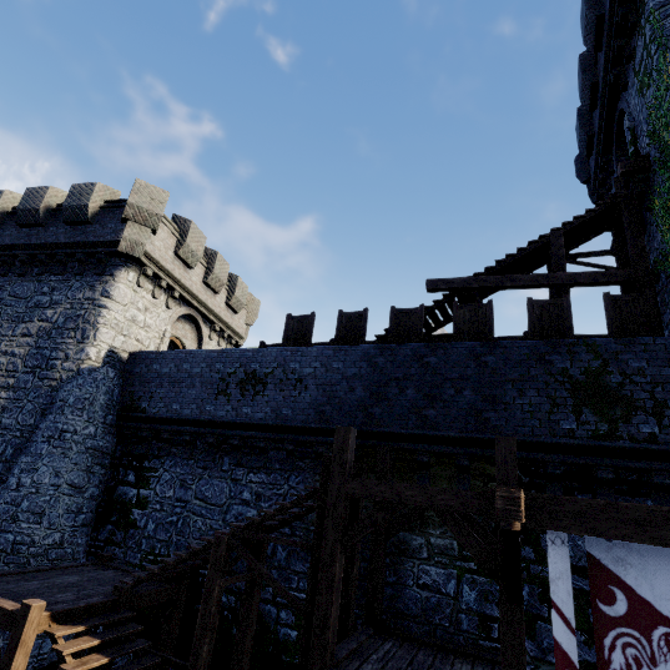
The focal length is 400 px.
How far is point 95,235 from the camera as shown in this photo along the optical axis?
16.1 metres

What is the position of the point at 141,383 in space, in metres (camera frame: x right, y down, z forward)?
(-7.37, 1.86, 15.13)

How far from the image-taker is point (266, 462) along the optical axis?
1239cm

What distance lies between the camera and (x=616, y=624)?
450 cm

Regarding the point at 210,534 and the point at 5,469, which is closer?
the point at 210,534

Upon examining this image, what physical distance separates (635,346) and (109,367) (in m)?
16.5

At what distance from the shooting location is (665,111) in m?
9.55

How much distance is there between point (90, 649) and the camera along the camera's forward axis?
485 inches

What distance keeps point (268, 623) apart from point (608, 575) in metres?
9.18

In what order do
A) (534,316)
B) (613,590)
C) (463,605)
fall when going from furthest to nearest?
(534,316), (463,605), (613,590)

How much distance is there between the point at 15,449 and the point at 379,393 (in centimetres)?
1268

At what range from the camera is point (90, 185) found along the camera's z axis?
16.5m

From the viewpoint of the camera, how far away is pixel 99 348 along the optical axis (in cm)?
1473

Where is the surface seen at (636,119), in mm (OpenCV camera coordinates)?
(9222, -6591, 12317)

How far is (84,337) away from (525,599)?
15917mm

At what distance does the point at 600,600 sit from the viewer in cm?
462

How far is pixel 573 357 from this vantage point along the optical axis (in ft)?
32.3

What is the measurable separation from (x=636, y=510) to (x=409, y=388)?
6.75 meters

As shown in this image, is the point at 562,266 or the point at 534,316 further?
the point at 562,266

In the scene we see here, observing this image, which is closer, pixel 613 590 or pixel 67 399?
pixel 613 590

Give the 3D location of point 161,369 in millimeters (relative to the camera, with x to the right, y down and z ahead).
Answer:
(-6556, 1323, 15005)

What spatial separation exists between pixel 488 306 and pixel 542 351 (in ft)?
7.79

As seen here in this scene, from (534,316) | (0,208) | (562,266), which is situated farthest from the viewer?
(0,208)
